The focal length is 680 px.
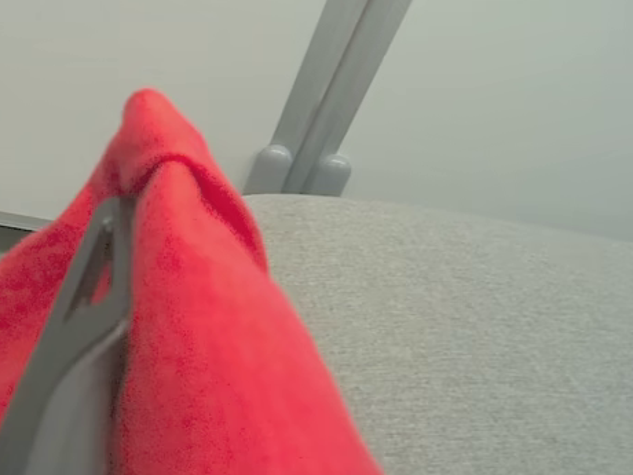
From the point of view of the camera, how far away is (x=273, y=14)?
0.65m

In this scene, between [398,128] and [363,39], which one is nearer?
[363,39]

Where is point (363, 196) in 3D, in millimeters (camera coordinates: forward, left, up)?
(810, -51, 48)

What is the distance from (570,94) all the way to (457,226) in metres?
0.36

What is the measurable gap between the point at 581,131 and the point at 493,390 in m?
0.52

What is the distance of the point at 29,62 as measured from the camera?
1.995ft

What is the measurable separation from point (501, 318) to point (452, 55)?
0.38m

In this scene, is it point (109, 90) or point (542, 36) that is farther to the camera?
point (542, 36)

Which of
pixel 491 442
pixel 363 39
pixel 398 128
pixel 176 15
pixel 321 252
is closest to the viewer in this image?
pixel 491 442

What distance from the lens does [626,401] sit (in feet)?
1.28

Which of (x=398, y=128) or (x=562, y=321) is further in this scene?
(x=398, y=128)

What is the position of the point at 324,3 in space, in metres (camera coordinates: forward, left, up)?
(0.653, -0.009, 0.223)

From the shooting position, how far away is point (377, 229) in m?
0.46

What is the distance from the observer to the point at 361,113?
29.12 inches

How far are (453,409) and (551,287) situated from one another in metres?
0.14

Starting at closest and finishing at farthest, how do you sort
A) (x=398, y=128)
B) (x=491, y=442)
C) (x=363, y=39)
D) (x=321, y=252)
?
(x=491, y=442)
(x=321, y=252)
(x=363, y=39)
(x=398, y=128)

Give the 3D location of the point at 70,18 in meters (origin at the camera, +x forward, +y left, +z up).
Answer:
(0.591, 0.224, 0.206)

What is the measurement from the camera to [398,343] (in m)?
0.37

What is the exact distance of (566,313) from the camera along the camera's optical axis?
0.44 meters

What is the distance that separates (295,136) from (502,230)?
28.3 cm

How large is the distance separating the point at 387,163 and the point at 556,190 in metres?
0.20

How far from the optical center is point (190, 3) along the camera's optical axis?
0.61 meters

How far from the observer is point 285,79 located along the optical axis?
692 millimetres
